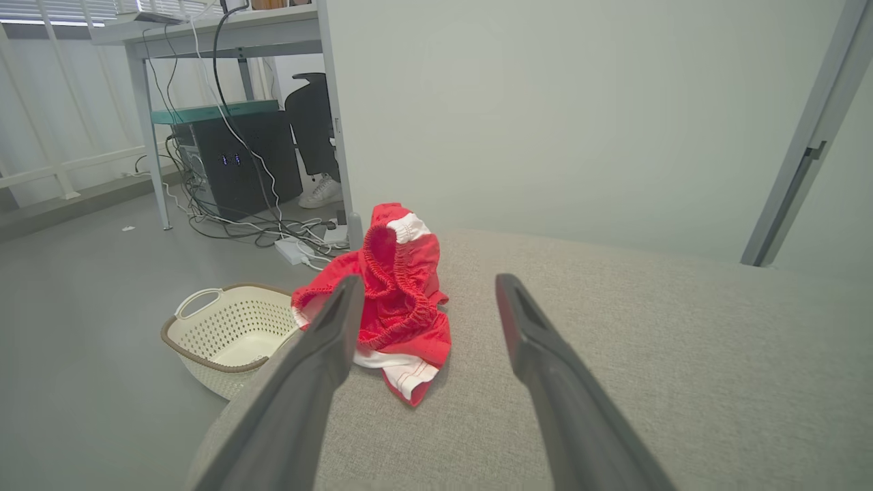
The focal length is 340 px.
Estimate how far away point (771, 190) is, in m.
0.626
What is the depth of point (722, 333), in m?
0.311
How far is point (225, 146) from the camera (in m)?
1.514
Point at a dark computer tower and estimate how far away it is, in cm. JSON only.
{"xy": [222, 183], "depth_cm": 154.7}
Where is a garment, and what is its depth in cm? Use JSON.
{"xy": [404, 339], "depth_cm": 28.2}
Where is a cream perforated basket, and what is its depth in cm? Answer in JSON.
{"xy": [226, 338], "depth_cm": 83.2}
